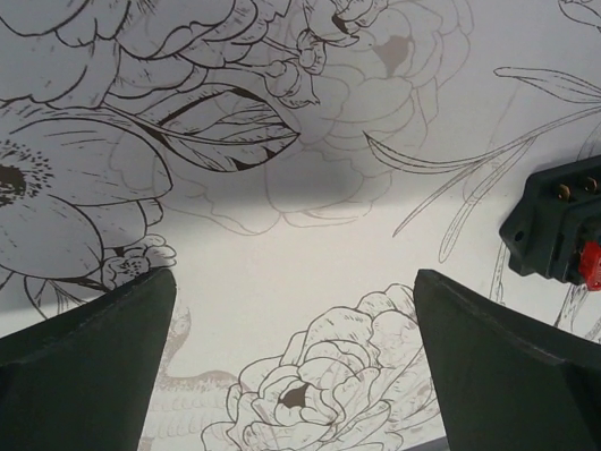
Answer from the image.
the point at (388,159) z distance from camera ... 16 centimetres
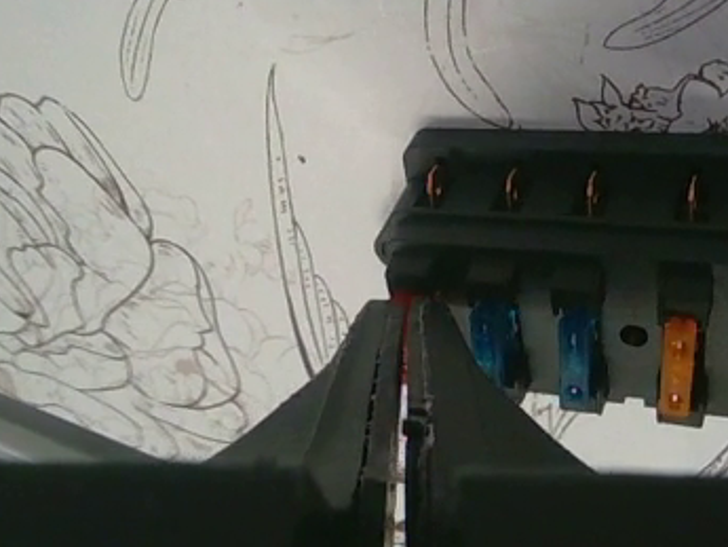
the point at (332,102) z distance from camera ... 17 centimetres
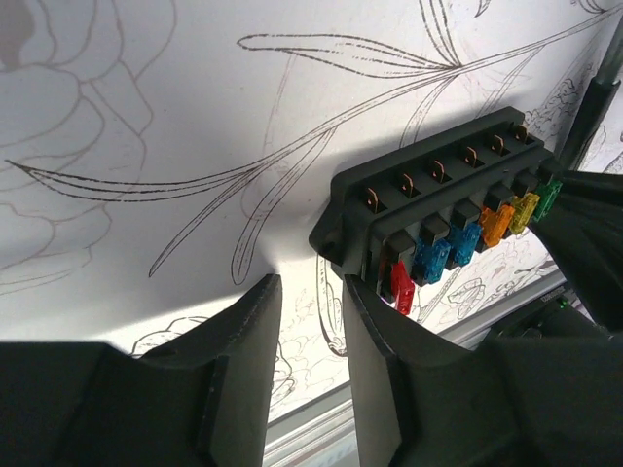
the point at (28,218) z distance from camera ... 9 centimetres
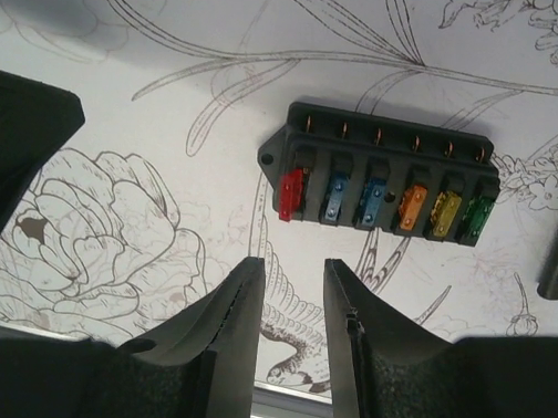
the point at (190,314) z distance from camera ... 9 centimetres
